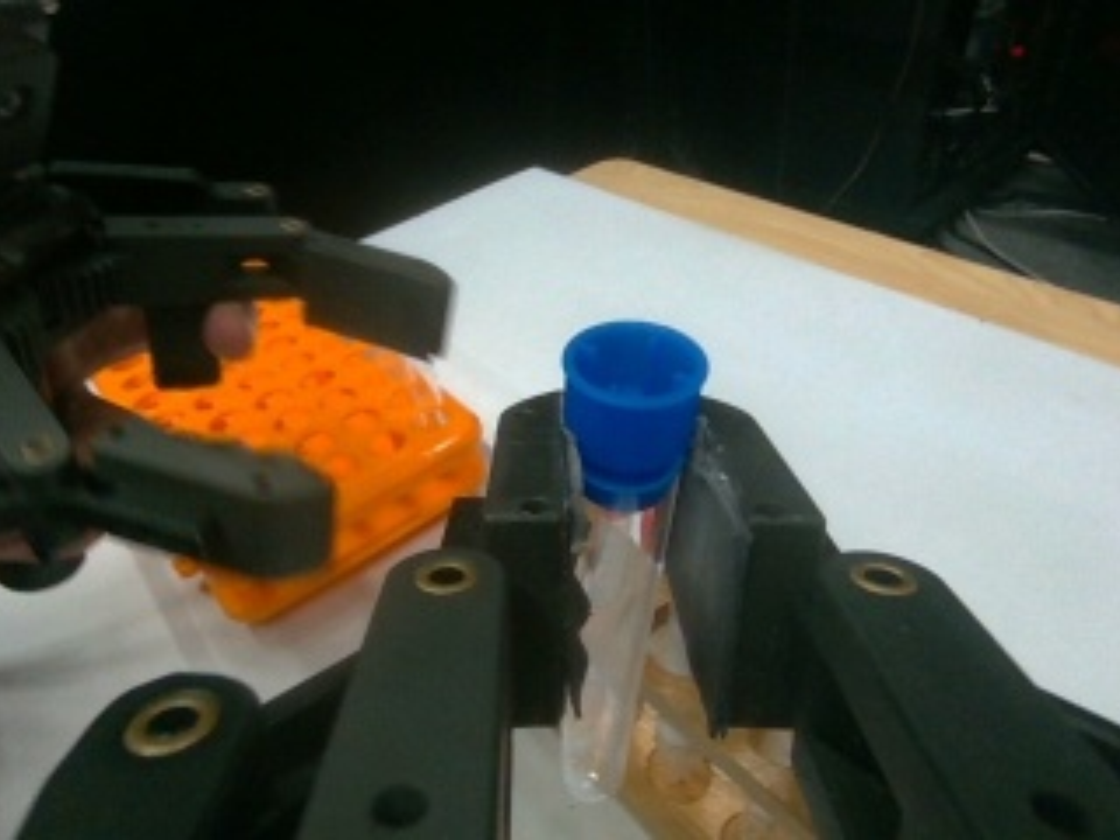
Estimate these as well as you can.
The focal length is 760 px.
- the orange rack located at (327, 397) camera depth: 35.4 cm
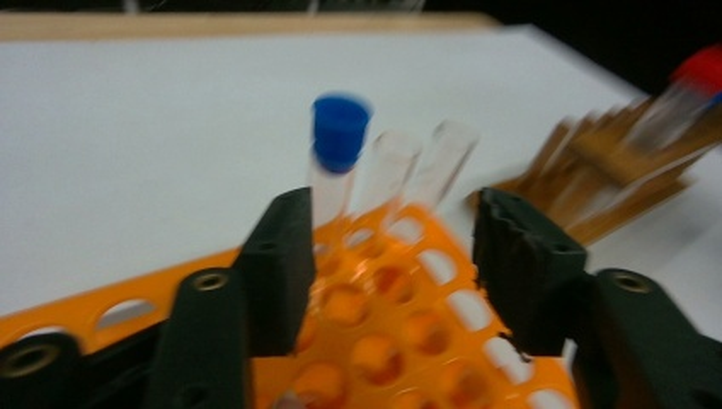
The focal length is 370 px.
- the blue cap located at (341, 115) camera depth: 10.1 cm
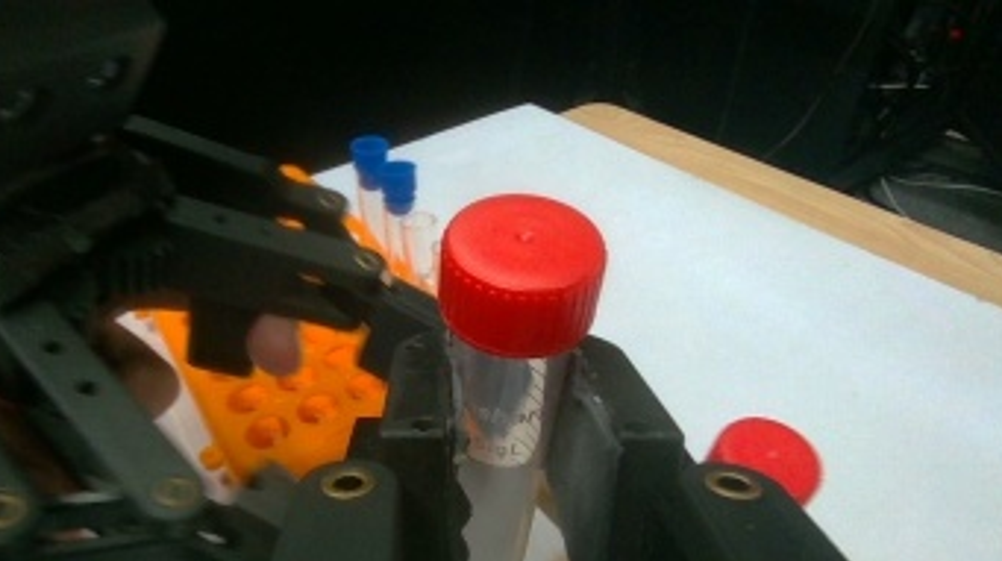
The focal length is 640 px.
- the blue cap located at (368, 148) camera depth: 28.3 cm
